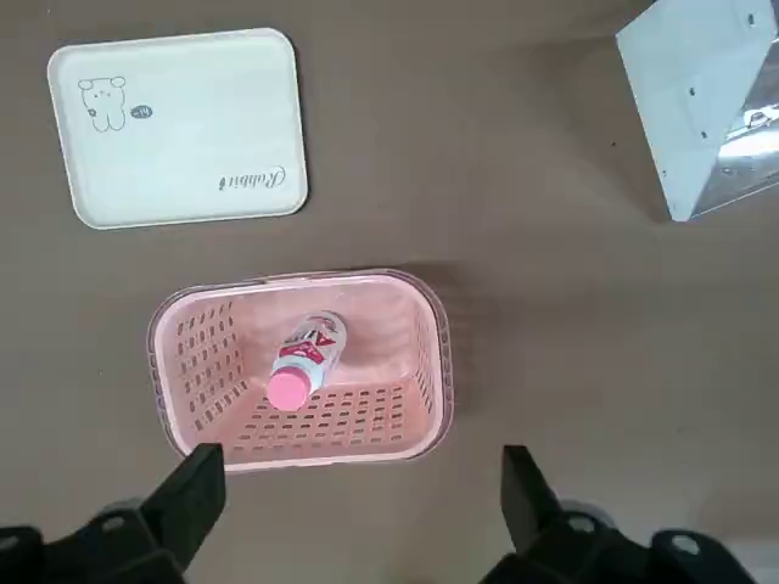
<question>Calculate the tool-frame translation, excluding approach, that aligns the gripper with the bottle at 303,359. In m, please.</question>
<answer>0.083m left / 0.048m down</answer>
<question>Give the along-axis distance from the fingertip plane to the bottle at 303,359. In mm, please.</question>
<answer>approximately 304mm</answer>
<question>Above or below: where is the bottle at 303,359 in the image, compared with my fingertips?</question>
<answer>above</answer>
